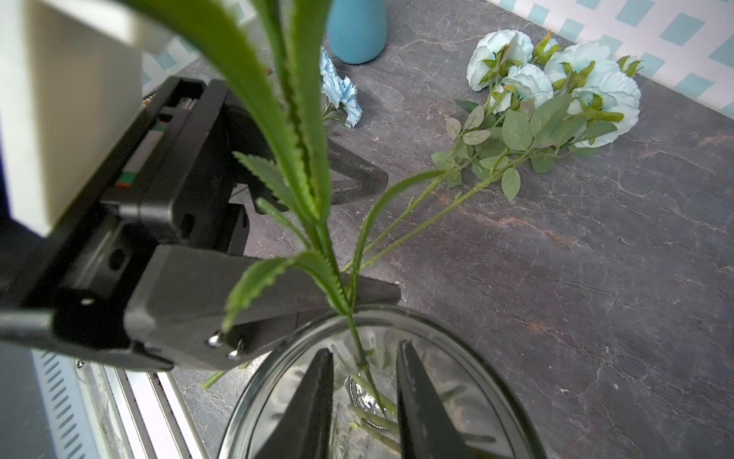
By how much should the gripper move forward to bring its tips level with the green stem at pixel column 523, row 157? Report lengths in centimeters. Answer in JSON. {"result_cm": 23.3}
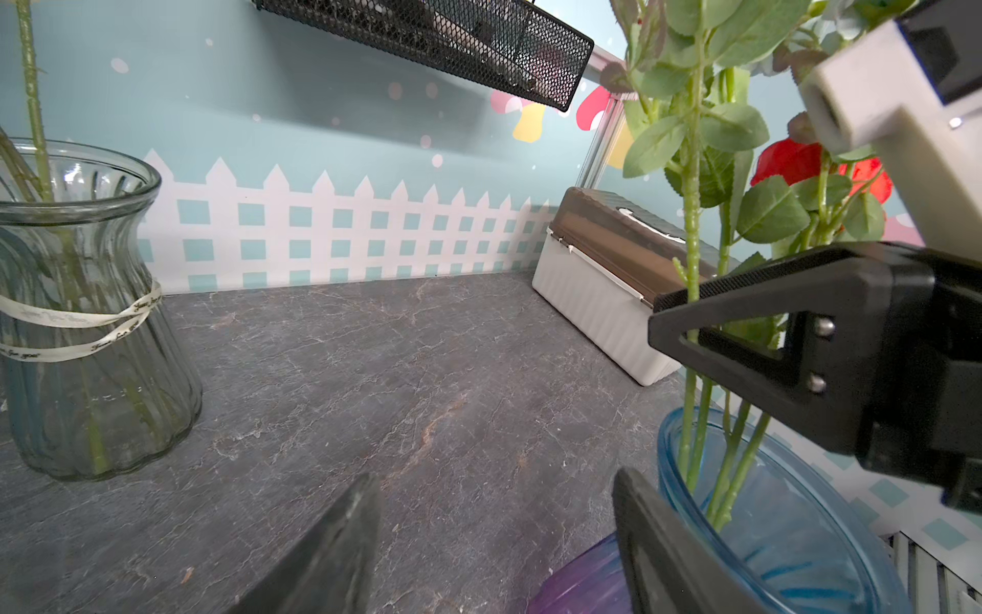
By how much should the gripper move forward to bring its tips level with the vase at pixel column 100, row 410? Report lengths in centimeters. Answer in JSON. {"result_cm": 11.7}
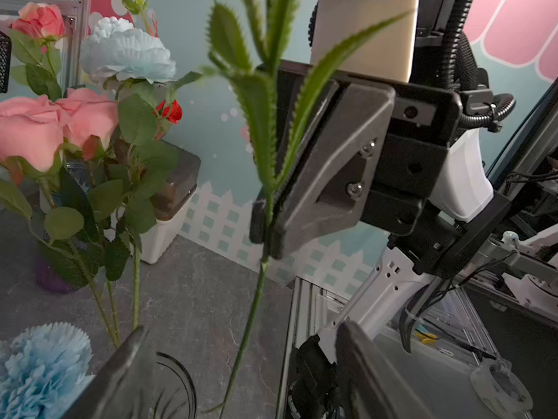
By how much should the gripper move forward to bring its tips level with the blue carnation at pixel column 32, row 378? Report lengths in centimeters. Answer in JSON. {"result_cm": 3.4}
